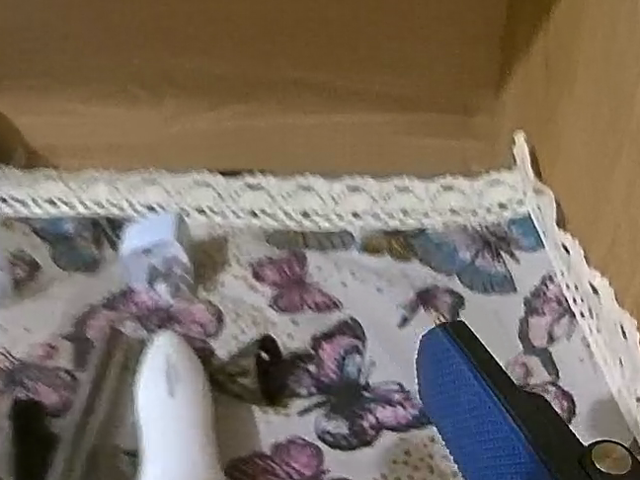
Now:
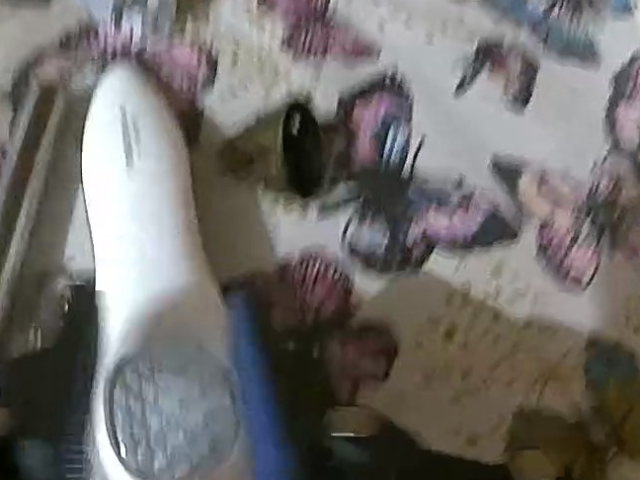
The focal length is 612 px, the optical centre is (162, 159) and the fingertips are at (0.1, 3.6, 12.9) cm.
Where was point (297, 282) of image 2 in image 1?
[285, 455]
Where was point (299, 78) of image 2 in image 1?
[283, 325]
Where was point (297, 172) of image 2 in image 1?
[267, 389]
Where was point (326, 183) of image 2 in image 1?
[302, 394]
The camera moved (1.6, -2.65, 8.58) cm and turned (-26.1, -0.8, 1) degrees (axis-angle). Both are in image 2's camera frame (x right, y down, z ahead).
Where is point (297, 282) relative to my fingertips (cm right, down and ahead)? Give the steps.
In image 1: (285, 455)
Lens distortion: too large to triangulate
Depth ≈ 17.6 cm
Right of the camera ≈ 4.0 cm
Down from the camera ≈ 3.7 cm
From the fingertips = (right, down, depth) - fingertips = (4.0, 3.7, 17.6) - (0.1, 3.6, 12.9) = (3.9, 0.1, 4.7) cm
Between the fingers? no
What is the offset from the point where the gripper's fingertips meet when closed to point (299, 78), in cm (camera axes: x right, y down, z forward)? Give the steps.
In image 1: (283, 325)
Lens distortion: too large to triangulate
Depth ≈ 22.1 cm
Right of the camera ≈ 5.1 cm
Down from the camera ≈ -3.0 cm
From the fingertips = (right, down, depth) - fingertips = (5.1, -3.0, 22.1) - (0.1, 3.6, 12.9) = (5.0, -6.6, 9.2) cm
Between the fingers? no
